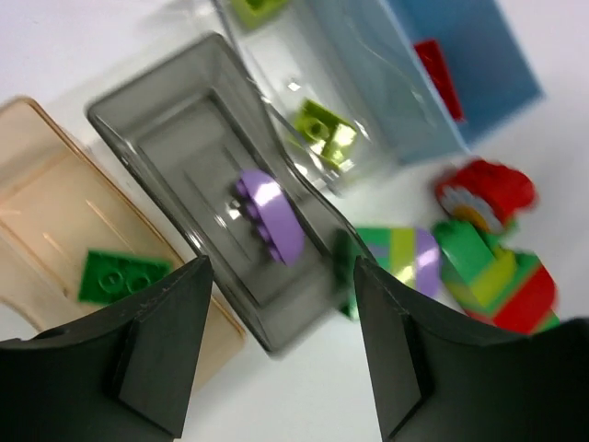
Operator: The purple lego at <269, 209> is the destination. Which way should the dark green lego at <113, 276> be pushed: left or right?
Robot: right
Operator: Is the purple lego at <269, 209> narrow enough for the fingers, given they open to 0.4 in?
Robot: no
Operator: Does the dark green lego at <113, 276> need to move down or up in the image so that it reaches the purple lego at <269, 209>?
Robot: up
